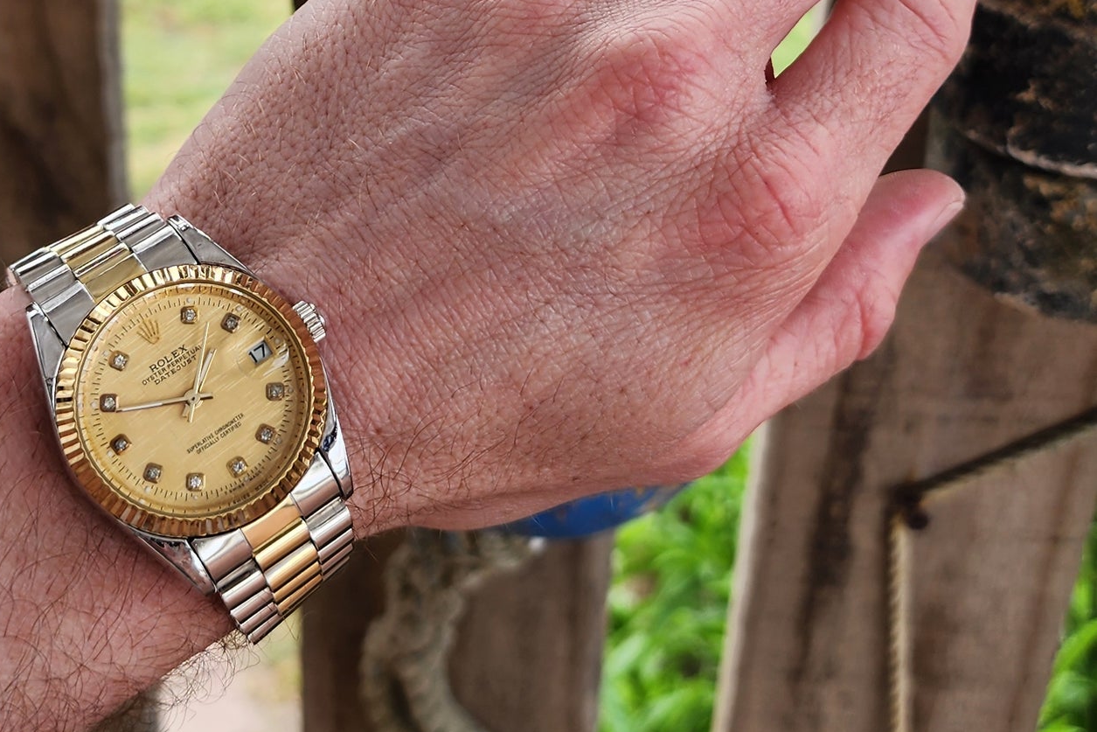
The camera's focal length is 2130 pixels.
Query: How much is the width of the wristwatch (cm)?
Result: 3.8 cm
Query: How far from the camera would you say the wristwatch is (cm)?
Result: It's about 27.5 cm away.
